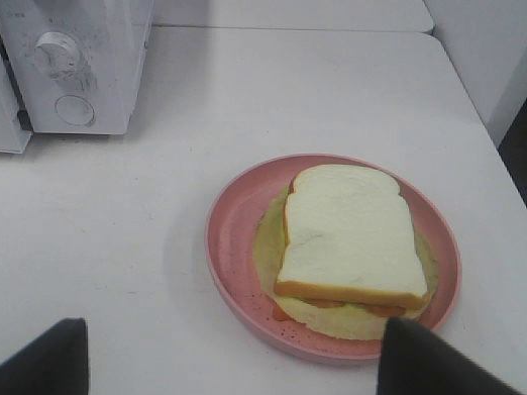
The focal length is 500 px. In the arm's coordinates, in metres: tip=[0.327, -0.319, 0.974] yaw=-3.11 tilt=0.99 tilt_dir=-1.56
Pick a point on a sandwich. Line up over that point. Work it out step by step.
Sandwich: at (347, 248)
Going straight down, the gripper lands: below the image
Gap right in the image: about 0.098 m
Gap up in the image: about 0.165 m
Image right, in the arm's axes = (cos(yaw), sin(yaw)) = (cos(-3.11), sin(-3.11)) = (-1.000, -0.032)
Image up, in the arm's axes = (-sin(yaw), cos(yaw)) = (0.032, -1.000)
Move = gap right * image right + gap up * image up = 0.098 * (-1.000, -0.032) + 0.165 * (0.032, -1.000) = (-0.093, -0.168) m
Target = tip + move = (0.327, -0.319) + (-0.093, -0.168) = (0.234, -0.487) m
Length of the move = sqrt((-0.093)^2 + (-0.168)^2) = 0.192 m
Lined up before moving (within 0.02 m)? 0.192 >= 0.02, so no
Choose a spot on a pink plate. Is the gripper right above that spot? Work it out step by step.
Pink plate: at (231, 254)
Going straight down, the gripper lands: below the image
Gap right in the image: about 0.012 m
Gap up in the image: about 0.188 m
Image right, in the arm's axes = (cos(yaw), sin(yaw)) = (cos(-3.11), sin(-3.11)) = (-1.000, -0.032)
Image up, in the arm's axes = (-sin(yaw), cos(yaw)) = (0.032, -1.000)
Move = gap right * image right + gap up * image up = 0.012 * (-1.000, -0.032) + 0.188 * (0.032, -1.000) = (-0.006, -0.188) m
Target = tip + move = (0.327, -0.319) + (-0.006, -0.188) = (0.321, -0.507) m
Length of the move = sqrt((-0.006)^2 + (-0.188)^2) = 0.188 m
Lined up (within 0.02 m)? 0.188 >= 0.02, so no
